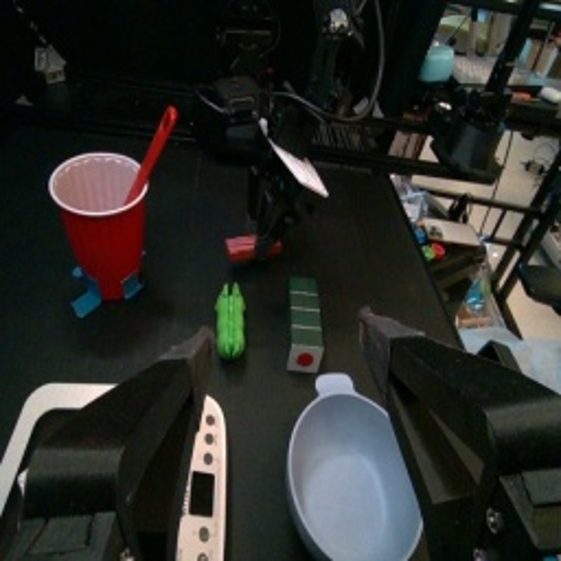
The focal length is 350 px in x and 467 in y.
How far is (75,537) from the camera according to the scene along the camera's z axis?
0.067 m

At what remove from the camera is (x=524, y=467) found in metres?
0.072

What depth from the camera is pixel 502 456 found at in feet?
0.235

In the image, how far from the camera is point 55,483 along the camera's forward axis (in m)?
0.068

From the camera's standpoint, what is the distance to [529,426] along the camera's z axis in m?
0.073

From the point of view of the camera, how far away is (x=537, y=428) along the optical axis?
73 millimetres

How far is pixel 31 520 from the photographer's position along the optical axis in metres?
0.067
